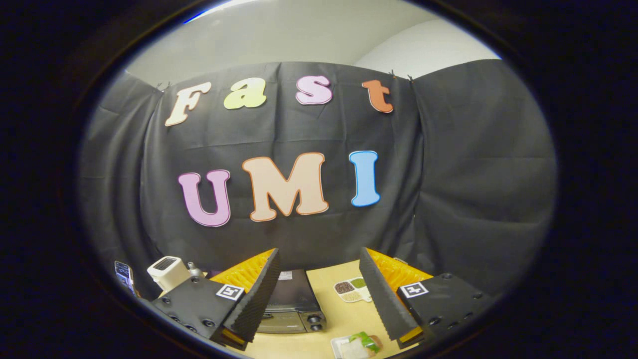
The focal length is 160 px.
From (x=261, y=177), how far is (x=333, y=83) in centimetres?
71.8

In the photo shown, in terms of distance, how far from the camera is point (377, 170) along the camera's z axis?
2.696 ft

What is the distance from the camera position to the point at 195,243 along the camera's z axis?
0.604 metres

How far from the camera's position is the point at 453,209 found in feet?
2.138

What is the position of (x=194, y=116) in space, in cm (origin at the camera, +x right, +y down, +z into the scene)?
(-67.7, -42.0, 57.8)

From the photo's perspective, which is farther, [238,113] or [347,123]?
[347,123]

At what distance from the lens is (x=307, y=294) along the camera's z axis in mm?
334

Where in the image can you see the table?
(344, 314)

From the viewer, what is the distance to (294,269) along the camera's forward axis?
0.719 meters

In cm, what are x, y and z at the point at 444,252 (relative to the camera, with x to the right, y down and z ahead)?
(68.7, 43.1, 65.7)

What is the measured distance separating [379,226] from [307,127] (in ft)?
2.269

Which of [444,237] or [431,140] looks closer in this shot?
[444,237]

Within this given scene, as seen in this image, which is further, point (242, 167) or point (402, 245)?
point (402, 245)

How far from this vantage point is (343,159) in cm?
77.2

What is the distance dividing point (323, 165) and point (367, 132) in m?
0.325

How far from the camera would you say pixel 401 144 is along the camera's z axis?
33.88 inches

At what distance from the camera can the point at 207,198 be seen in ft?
2.047

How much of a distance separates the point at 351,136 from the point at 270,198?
1.710 feet
